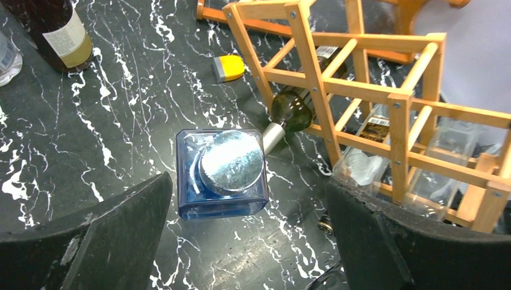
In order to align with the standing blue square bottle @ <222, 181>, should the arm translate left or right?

Left

